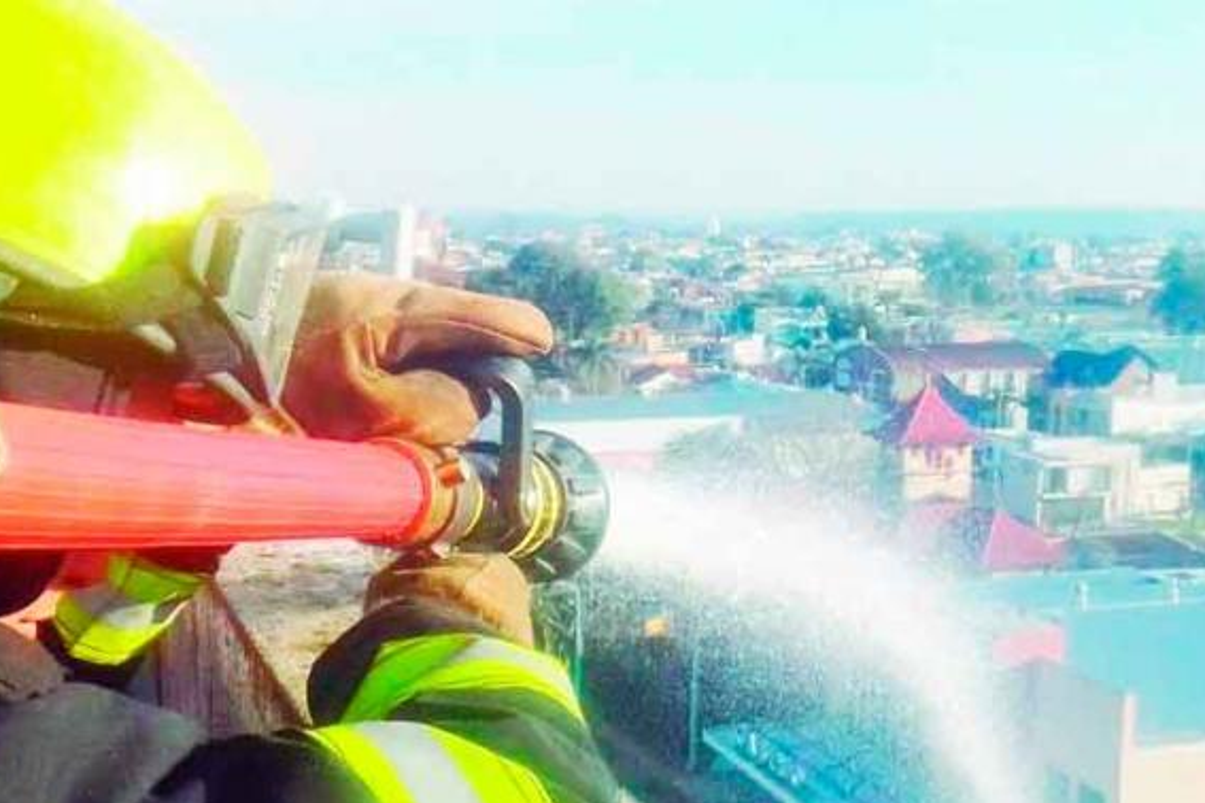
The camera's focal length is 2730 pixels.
Along the viewing direction, how far away is the hose nozzle? A rough figure will do.
171 centimeters

Compute the norm of the vector from the red fire hose at <173, 489> to the hose nozzle at <525, 485>. A rough figure will do.
39 centimeters

Give me the range from the camera to the red fire hose. A rough figure will do.
136 centimeters

Distance of point <98, 52> relative to point <111, 211>? A rough figure will do.
9 centimeters

What's the 3D distance point <192, 183> to point <368, 377>? A rough figure will do.
19 centimeters

Say the depth of point <111, 211>. A rough figure will do.
147 centimeters

What is the depth value of point <98, 52>? A rough figure will do.
150 centimeters

